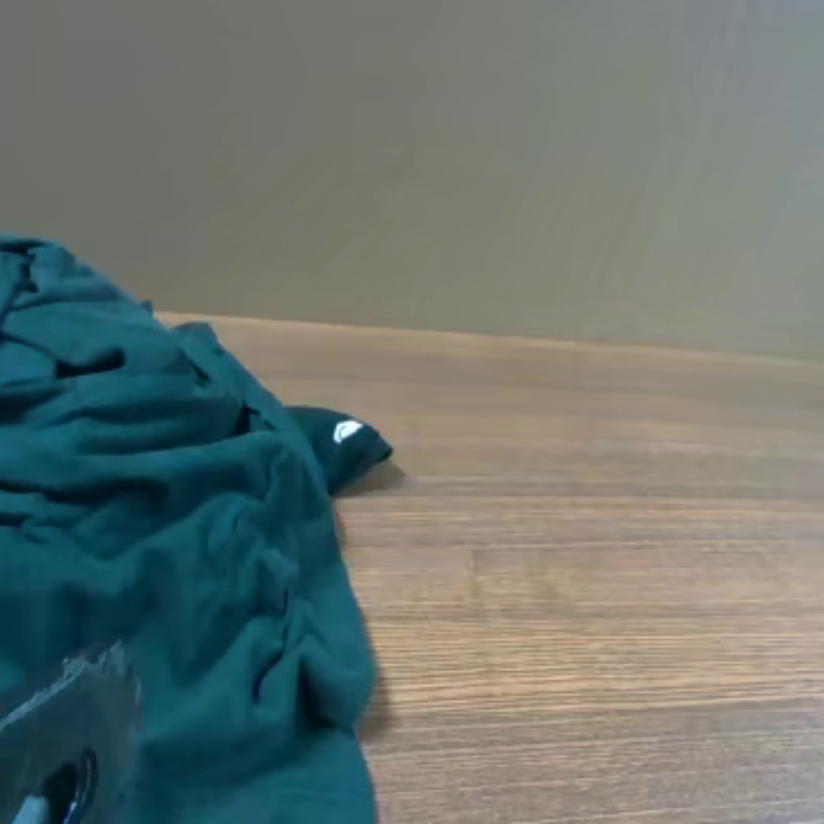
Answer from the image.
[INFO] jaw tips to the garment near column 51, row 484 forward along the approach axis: 16.8 centimeters
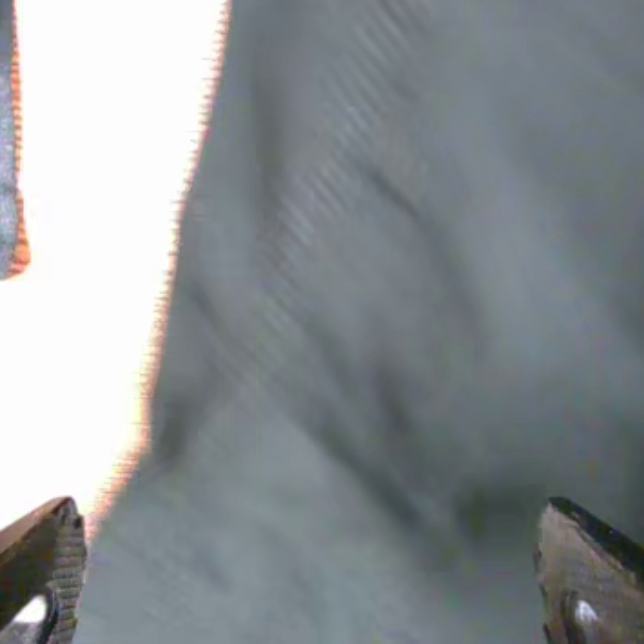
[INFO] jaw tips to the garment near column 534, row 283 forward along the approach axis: 8.7 centimeters
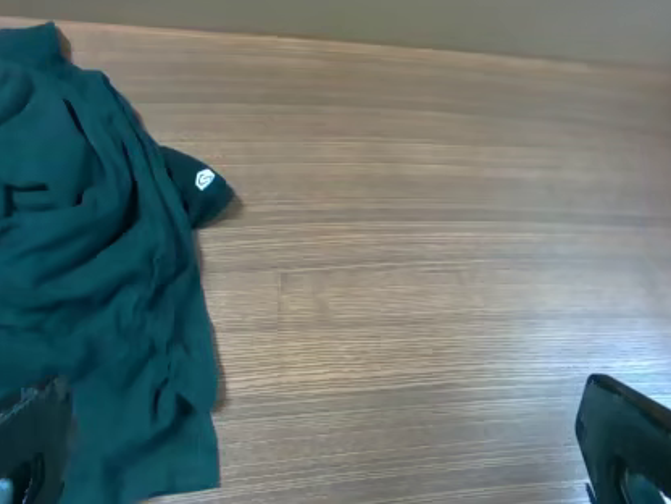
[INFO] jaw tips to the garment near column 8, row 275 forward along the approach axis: 21.8 centimeters
